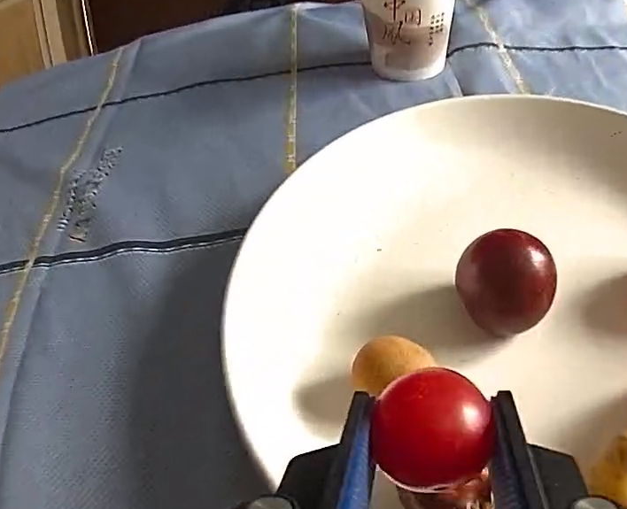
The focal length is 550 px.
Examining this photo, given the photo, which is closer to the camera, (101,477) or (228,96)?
(101,477)

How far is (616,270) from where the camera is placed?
0.220 metres

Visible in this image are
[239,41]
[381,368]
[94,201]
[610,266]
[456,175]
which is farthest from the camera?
[239,41]

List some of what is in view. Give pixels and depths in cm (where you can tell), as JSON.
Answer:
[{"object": "white plate", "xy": [297, 258], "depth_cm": 22.7}, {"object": "small red tomato", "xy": [433, 438], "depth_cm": 10.2}, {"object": "small tan fruit", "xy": [390, 361]}]

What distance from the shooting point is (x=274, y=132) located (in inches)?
13.23

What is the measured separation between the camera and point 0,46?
100.1cm

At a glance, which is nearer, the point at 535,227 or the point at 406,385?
the point at 406,385

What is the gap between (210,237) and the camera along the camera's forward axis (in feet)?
0.913

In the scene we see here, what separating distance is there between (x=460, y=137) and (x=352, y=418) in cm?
20.1

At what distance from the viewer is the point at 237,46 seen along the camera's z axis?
42.3cm

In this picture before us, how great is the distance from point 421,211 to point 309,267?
66 millimetres

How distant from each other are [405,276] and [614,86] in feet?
0.786

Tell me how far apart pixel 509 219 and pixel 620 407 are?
4.27 inches

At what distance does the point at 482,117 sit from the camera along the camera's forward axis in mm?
271

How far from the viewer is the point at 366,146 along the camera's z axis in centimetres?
25.9

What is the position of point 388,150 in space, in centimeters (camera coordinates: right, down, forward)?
(3.6, -5.1, 26.2)

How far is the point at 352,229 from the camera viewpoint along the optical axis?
0.803ft

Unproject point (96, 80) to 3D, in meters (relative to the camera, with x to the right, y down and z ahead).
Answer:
(-0.192, -0.147, 0.428)
